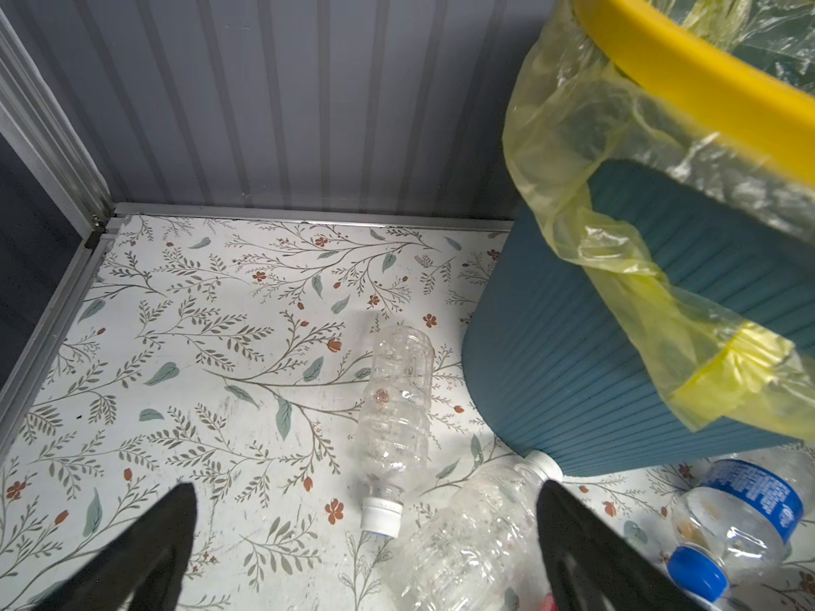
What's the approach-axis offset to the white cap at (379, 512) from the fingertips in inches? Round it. Approx. 4 in.
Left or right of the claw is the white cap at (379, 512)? Right.
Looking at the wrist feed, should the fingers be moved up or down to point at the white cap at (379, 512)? Down.
